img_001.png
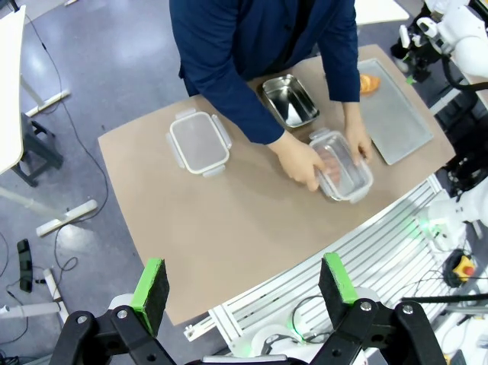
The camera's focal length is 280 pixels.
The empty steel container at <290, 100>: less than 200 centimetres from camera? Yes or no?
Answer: yes
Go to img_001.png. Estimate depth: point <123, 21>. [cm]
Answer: about 209.6 centimetres
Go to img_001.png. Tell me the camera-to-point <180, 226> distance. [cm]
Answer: about 71.7 centimetres
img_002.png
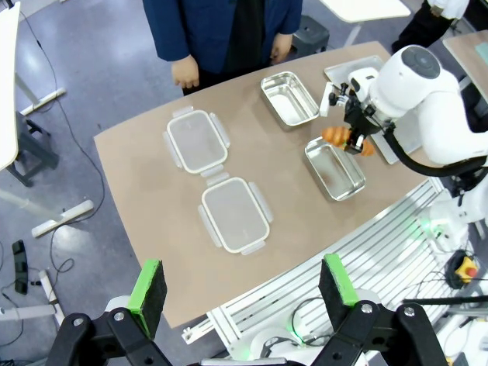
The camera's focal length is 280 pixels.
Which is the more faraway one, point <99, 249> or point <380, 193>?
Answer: point <99, 249>
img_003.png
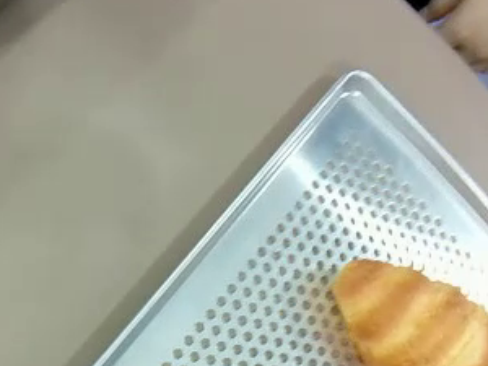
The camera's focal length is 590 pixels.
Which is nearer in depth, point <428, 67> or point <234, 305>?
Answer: point <234, 305>
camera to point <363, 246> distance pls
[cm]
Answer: about 30.8 centimetres
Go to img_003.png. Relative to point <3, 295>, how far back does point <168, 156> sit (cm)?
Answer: about 4.5 centimetres
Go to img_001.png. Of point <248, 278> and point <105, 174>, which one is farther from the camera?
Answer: point <105, 174>
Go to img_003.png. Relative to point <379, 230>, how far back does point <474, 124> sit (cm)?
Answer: about 4.9 centimetres
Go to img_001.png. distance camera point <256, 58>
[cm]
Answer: about 69.2 centimetres
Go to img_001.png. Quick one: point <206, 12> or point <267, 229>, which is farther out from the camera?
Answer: point <267, 229>
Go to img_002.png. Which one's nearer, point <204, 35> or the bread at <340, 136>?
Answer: the bread at <340, 136>
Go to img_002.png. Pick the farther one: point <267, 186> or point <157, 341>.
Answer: point <157, 341>
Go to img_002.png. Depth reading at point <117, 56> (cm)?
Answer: about 195.4 centimetres
